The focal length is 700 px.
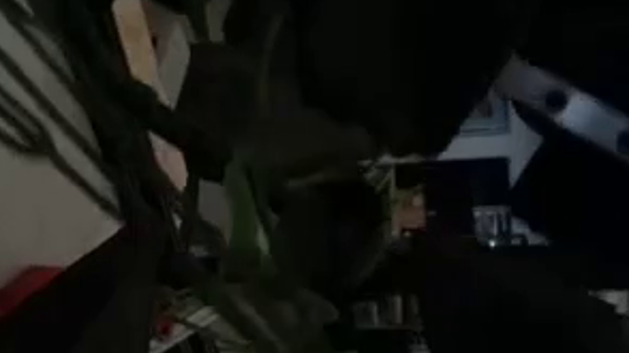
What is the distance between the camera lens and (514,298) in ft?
0.266

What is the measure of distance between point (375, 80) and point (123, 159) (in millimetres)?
490

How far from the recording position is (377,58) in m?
0.164

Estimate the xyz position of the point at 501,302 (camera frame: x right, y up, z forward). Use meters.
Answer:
(0.021, -0.014, 0.082)

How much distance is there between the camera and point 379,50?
6.38 inches

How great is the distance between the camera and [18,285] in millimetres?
452

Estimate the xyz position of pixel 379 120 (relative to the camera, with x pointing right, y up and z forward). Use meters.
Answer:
(0.016, 0.014, 0.175)

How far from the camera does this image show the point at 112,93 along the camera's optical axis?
581mm

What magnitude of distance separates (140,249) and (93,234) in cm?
51.6

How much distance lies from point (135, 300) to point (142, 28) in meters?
0.628

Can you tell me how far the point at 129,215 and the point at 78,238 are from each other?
0.094 meters

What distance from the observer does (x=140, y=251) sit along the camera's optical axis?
0.092 metres

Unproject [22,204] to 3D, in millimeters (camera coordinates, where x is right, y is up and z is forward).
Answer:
(-209, -20, 477)

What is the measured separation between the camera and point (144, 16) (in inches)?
27.13

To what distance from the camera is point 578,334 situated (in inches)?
2.87

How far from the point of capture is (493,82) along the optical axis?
7.04 inches

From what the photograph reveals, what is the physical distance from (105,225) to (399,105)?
0.481 m

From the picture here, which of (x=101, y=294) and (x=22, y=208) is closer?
(x=101, y=294)

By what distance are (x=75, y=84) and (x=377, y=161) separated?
17.15 inches
